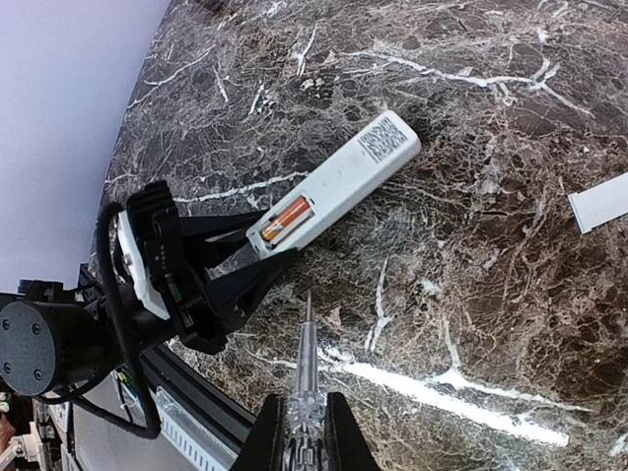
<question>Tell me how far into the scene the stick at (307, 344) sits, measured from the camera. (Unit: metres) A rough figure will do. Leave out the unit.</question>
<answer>0.12</answer>
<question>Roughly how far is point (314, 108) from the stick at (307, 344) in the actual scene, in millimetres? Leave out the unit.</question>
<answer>246</answer>
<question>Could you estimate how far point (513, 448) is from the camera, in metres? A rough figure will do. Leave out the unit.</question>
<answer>0.17</answer>
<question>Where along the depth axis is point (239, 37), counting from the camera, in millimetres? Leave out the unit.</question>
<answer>402</answer>
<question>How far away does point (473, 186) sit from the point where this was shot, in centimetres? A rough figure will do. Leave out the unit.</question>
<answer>22</answer>
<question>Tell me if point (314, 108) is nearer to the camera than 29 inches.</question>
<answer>yes</answer>
